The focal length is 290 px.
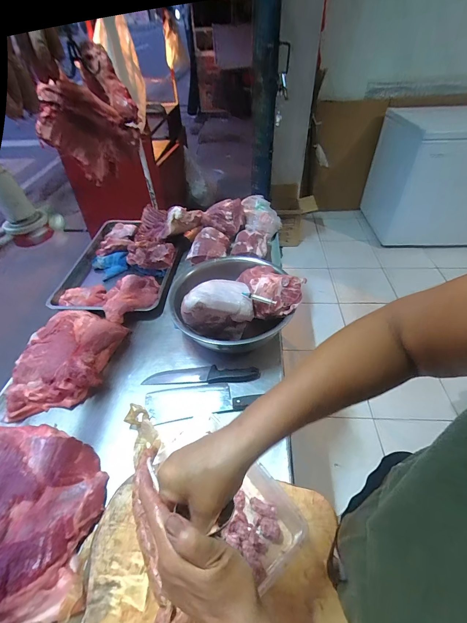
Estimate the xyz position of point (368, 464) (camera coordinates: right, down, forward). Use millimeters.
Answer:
(564, 637, 1209)

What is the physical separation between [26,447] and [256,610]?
617 millimetres

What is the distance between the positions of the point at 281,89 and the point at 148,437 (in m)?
1.620

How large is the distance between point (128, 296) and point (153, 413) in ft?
1.419

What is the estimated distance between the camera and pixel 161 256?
3.502 ft

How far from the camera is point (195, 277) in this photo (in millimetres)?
944

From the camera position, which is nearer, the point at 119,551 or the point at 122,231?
the point at 119,551

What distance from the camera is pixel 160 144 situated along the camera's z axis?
2.054m

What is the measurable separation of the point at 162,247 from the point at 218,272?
284 millimetres

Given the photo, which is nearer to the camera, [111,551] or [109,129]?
[111,551]

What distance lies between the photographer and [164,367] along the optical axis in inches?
32.82

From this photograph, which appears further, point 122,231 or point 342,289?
point 342,289

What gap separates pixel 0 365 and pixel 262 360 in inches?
64.87

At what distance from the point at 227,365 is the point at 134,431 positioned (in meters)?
0.286

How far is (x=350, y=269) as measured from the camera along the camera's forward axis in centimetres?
211.4

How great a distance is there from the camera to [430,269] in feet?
6.815

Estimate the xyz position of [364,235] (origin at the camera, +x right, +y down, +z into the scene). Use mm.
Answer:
(1057, -612, 2336)

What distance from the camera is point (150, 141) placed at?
1708 mm

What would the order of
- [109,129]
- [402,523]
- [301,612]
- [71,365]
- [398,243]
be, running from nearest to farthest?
[402,523] < [301,612] < [71,365] < [109,129] < [398,243]

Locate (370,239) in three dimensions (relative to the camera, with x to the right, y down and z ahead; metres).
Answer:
(1.104, -0.575, 2.328)

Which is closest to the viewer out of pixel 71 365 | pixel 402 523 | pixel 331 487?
pixel 402 523

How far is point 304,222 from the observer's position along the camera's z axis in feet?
8.549

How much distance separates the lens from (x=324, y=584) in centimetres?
42.3
